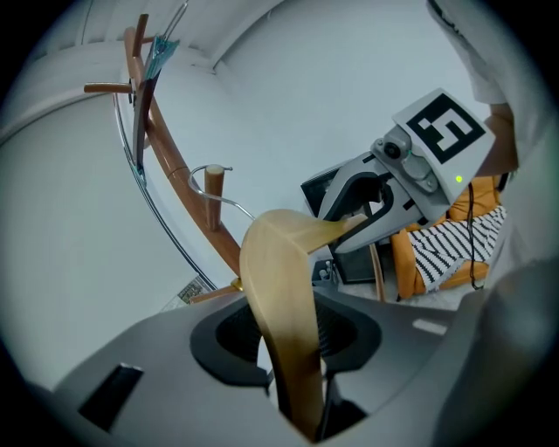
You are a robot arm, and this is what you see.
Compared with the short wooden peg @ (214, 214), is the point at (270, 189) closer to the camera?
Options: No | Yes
No
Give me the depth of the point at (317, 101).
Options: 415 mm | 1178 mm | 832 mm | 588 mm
832 mm
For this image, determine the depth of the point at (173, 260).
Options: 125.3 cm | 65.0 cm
65.0 cm
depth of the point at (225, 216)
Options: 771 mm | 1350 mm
771 mm
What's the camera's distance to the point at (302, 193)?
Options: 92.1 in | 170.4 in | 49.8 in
49.8 in
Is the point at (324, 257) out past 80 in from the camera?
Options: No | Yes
No
